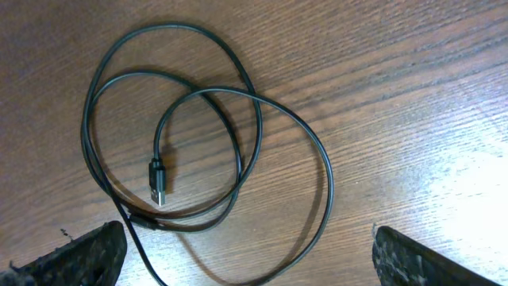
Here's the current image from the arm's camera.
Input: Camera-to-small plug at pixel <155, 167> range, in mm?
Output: 178 millimeters.
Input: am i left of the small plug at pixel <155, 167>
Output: Nope.
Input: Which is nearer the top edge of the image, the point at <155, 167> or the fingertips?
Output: The point at <155, 167>.
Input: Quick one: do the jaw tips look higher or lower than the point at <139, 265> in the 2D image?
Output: Higher.
